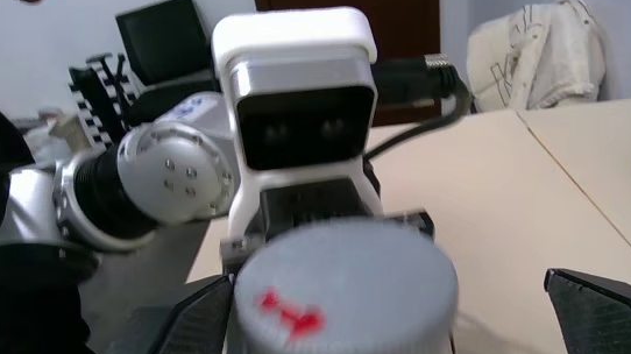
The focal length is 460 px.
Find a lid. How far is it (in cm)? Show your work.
Location: (347, 294)
Edges: (235, 293), (456, 293)
Size in the image = 456 - 235 = 221 px
Physical size ≈ 4.7 cm
Depth = focal length · physical size / size in the image = 460 · 4.7 / 221 = 9.8 cm
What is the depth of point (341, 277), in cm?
9.5
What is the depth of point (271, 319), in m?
0.088
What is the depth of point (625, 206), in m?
0.446
